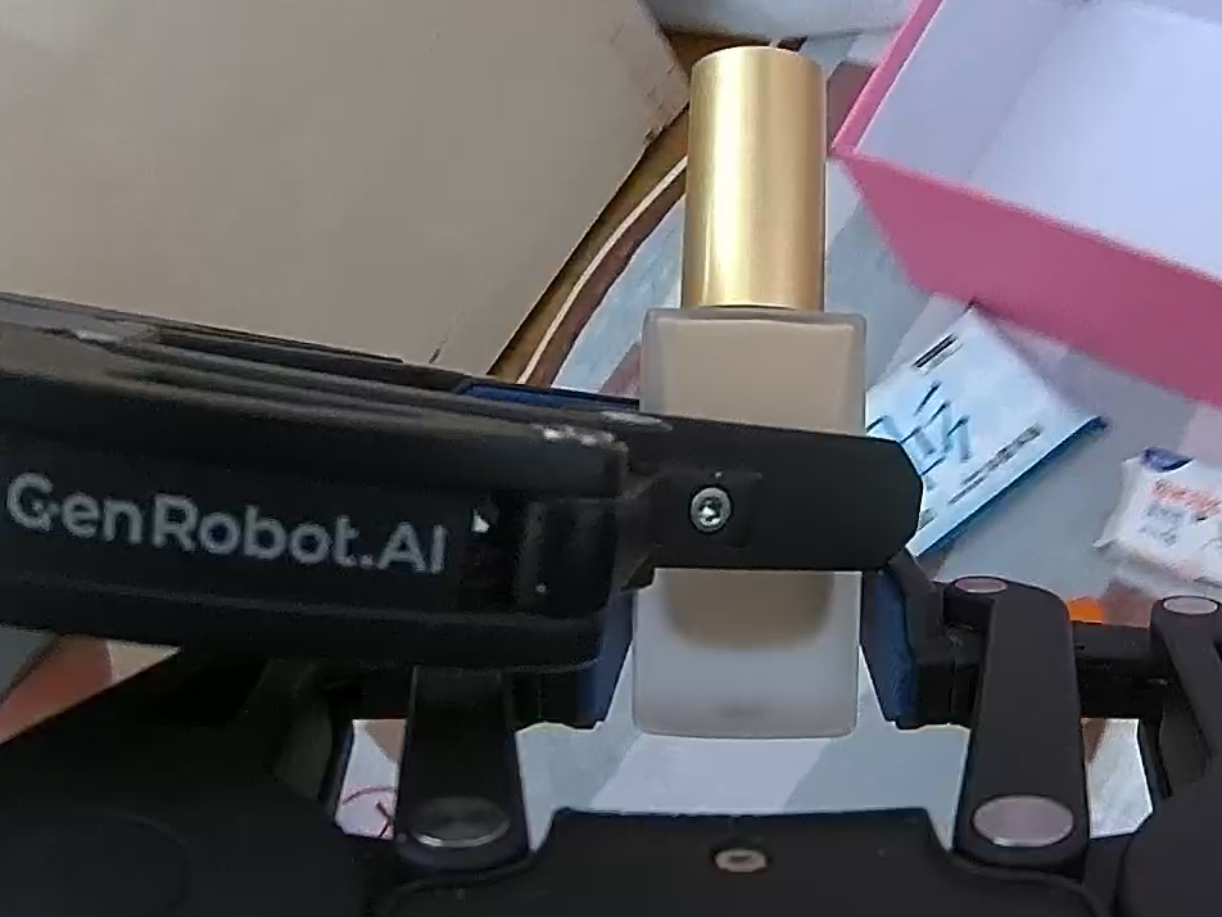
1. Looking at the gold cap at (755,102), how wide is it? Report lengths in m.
0.021 meters.
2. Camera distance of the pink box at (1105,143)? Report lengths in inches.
17.1 inches.
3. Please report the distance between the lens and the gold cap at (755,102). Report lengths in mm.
140 millimeters.
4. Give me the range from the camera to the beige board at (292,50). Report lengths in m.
0.370 meters.
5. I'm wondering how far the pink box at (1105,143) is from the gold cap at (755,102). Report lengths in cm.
34.6 centimeters.
